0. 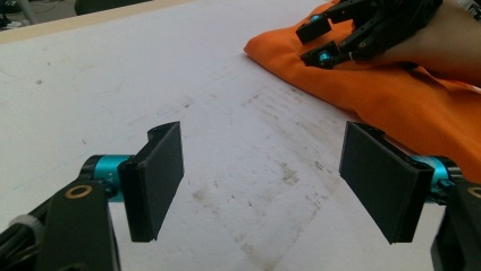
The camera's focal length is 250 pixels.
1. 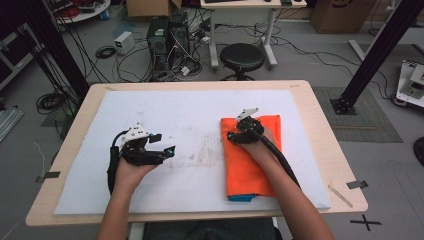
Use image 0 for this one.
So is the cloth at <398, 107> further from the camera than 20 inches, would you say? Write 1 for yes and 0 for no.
0
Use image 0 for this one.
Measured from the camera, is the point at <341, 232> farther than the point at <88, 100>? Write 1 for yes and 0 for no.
0
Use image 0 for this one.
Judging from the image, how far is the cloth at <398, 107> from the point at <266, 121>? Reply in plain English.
Roughly 5.0 inches in a straight line.
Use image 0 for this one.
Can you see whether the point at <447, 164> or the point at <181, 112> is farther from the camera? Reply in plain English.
The more distant is the point at <181, 112>.
